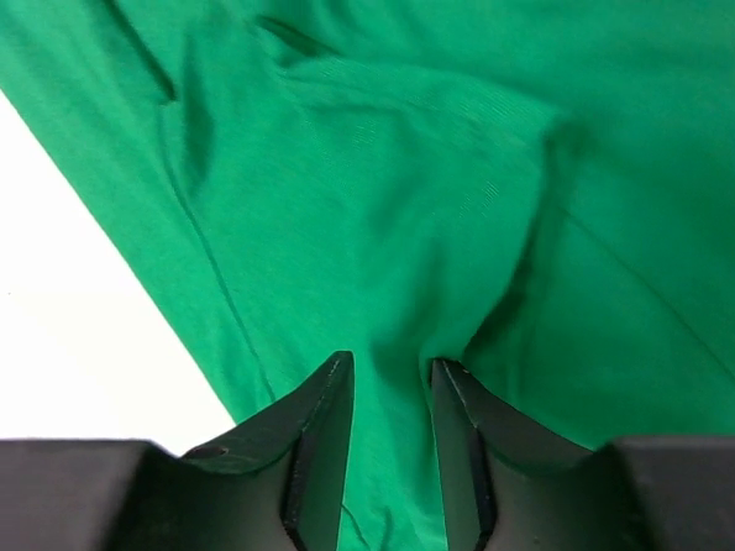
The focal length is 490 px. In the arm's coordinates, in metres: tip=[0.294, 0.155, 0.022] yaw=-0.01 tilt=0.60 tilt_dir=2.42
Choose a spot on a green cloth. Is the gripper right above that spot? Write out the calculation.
Green cloth: at (531, 190)
Spot straight below the gripper: (404, 347)
Offset right in the image ≈ 0.034 m
Offset up in the image ≈ 0.055 m
Image right, in the arm's axes = (cos(yaw), sin(yaw)) = (cos(-0.01), sin(-0.01)) = (1.000, -0.010)
Image up, in the arm's axes = (-sin(yaw), cos(yaw)) = (0.010, 1.000)
Move = offset right * image right + offset up * image up = 0.034 * (1.000, -0.010) + 0.055 * (0.010, 1.000) = (0.035, 0.055) m
Target = tip + move = (0.294, 0.155) + (0.035, 0.055) = (0.329, 0.210) m
Length of the move = sqrt(0.035^2 + 0.055^2) = 0.065 m
Lined up (within 0.02 m)? 0.065 >= 0.02, so no
